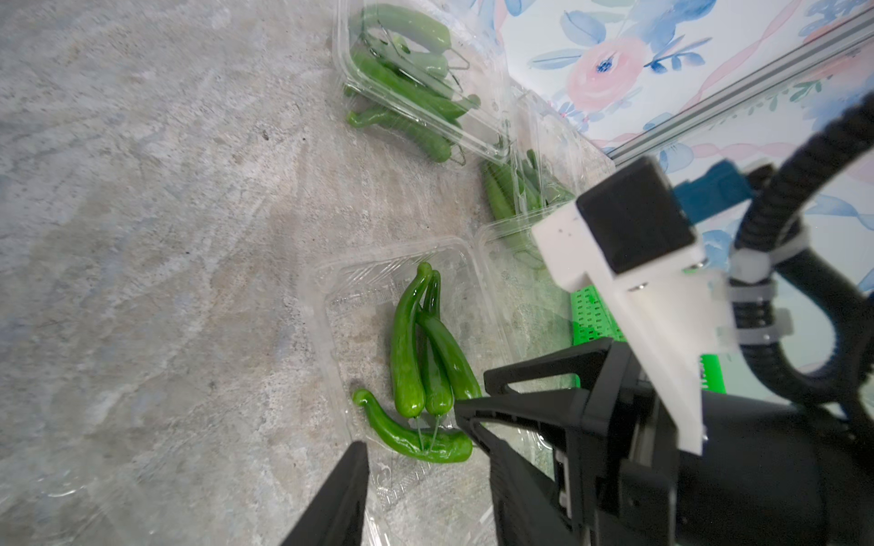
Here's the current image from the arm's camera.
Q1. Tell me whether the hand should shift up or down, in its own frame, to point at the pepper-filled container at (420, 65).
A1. up

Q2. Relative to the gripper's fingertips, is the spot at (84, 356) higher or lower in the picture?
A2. Higher.

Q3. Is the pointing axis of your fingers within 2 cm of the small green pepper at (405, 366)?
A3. No.

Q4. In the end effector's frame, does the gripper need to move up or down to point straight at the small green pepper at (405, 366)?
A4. down

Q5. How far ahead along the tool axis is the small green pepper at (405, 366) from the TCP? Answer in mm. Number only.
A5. 101

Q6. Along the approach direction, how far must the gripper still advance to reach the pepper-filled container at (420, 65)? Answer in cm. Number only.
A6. 25.2

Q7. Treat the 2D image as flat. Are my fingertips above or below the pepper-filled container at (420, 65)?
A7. Below.

